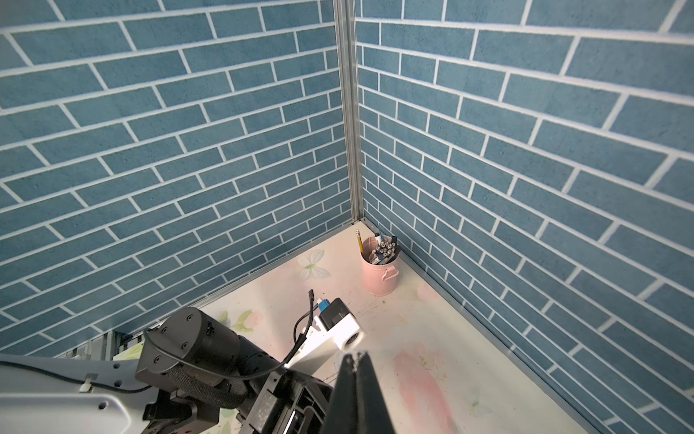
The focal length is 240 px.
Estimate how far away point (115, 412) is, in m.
0.216
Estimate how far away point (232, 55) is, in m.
0.461
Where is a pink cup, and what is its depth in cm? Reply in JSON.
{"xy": [379, 275], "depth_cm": 56.5}
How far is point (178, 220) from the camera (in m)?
0.555
